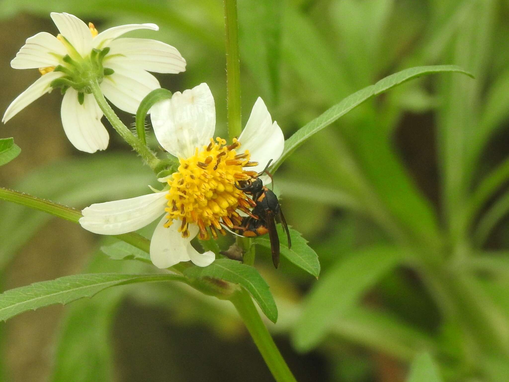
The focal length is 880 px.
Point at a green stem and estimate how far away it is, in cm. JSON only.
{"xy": [123, 128], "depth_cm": 11.1}
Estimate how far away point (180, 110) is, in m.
0.116
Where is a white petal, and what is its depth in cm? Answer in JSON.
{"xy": [123, 214], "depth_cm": 11.1}
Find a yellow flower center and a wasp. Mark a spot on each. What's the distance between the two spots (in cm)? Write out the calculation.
Yellow flower center: at (209, 189), depth ≈ 11.6 cm
Wasp: at (263, 214), depth ≈ 11.7 cm
Difference across the image ≈ 0.8 cm
Depth difference = 11.7 - 11.6 = 0.1 cm
Distance = √(difference across the image² + depth difference²) = √(0.8² + 0.1²) = 0.8 cm
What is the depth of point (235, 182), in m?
0.118
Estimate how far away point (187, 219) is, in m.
0.115
